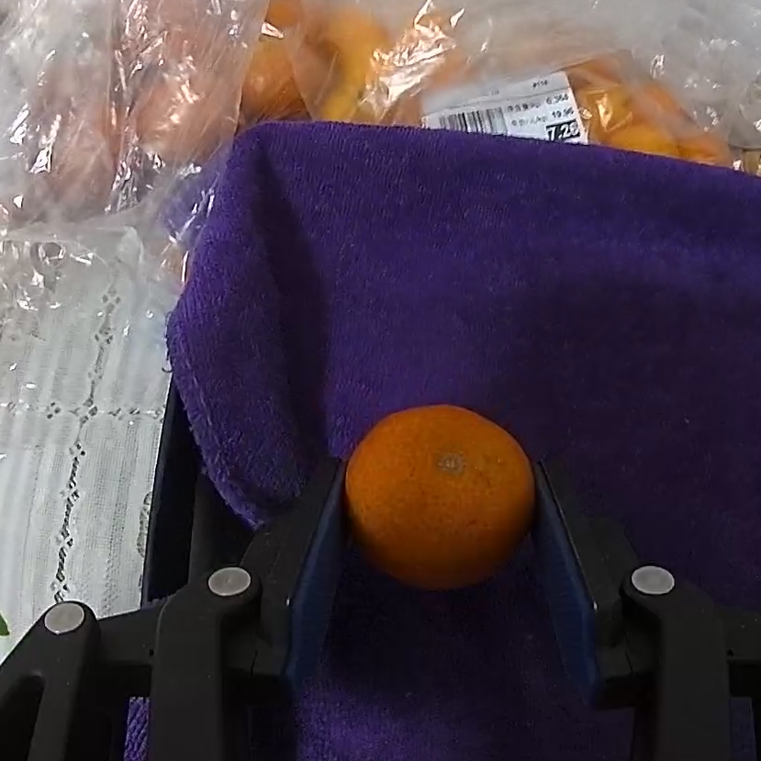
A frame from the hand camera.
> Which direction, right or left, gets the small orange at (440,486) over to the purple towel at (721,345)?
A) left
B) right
B
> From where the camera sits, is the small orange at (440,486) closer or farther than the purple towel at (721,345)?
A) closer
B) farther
A
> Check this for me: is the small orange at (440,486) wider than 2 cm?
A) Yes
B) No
A
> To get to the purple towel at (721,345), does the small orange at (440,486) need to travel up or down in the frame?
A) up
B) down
A
